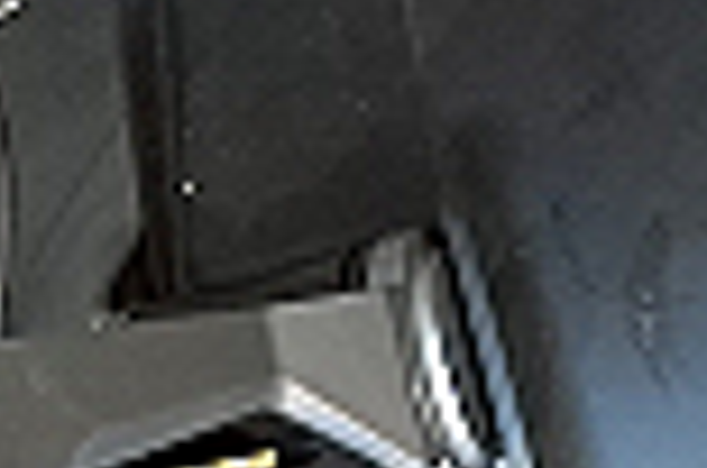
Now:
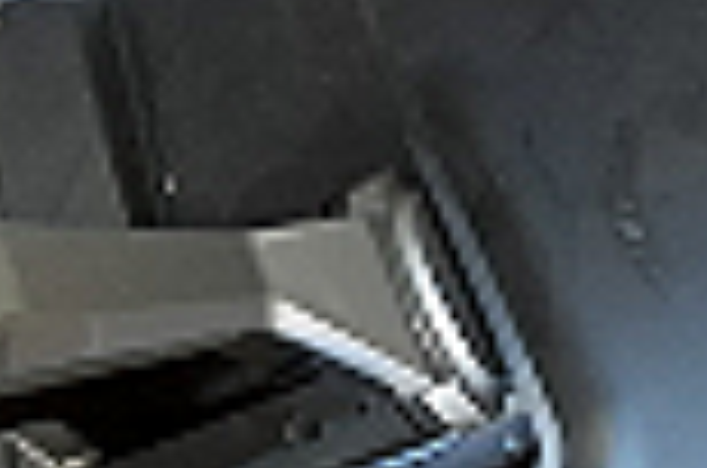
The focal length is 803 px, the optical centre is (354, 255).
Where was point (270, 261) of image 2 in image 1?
[285, 338]
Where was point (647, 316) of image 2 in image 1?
[651, 414]
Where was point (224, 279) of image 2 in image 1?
[238, 365]
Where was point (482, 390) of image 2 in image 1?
[472, 465]
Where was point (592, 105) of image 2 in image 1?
[630, 189]
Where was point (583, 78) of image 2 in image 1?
[626, 159]
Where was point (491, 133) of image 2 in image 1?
[523, 198]
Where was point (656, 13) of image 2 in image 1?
out of view
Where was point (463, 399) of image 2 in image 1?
out of view
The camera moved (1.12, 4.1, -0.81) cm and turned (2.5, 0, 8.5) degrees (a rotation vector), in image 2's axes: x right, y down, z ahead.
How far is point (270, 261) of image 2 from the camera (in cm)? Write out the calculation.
Match in image 1: (285, 338)
Lens distortion: small
With the camera's turn undone = (285, 338) rotated by (-2.5, 0, -8.5) degrees = (300, 383)
Parallax in y = 383 − 261 = 122 px
Pixels from centre = 383 − 255 = 128 px
Depth = (focal length × move down − pixels from centre × move ahead) ÷ parallax = (803 × 4.1 − 128 × (-0.81)) ÷ 122 = (3292.3 − (-103.68)) ÷ 122 = 3395.98 ÷ 122 = 27.8 cm
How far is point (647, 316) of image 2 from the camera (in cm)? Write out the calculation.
Match in image 1: (651, 414)
Lens distortion: small
With the camera's turn undone = (651, 414) rotated by (-2.5, 0, -8.5) degrees = (677, 404)
Parallax in y = 404 − 316 = 88 px
Pixels from centre = 404 − 255 = 149 px
Depth = (focal length × move down − pixels from centre × move ahead) ÷ parallax = (803 × 4.1 − 149 × (-0.81)) ÷ 88 = (3292.3 − (-120.69)) ÷ 88 = 3412.99 ÷ 88 = 38.8 cm
